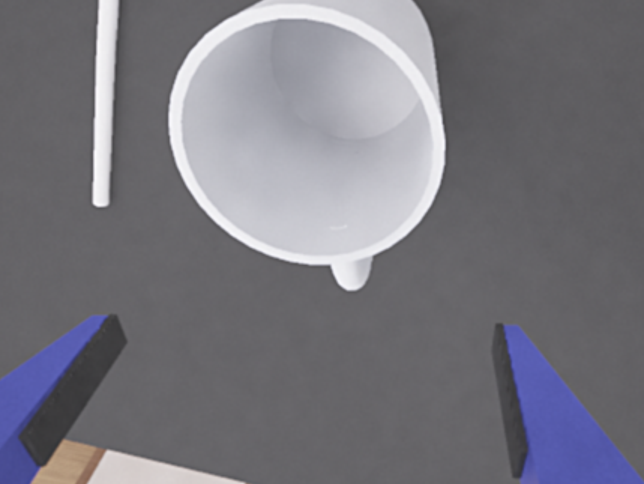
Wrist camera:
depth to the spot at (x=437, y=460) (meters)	0.389
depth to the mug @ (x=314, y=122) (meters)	0.252
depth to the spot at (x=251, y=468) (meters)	0.424
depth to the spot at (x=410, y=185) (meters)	0.172
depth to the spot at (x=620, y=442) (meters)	0.350
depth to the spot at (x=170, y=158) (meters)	0.281
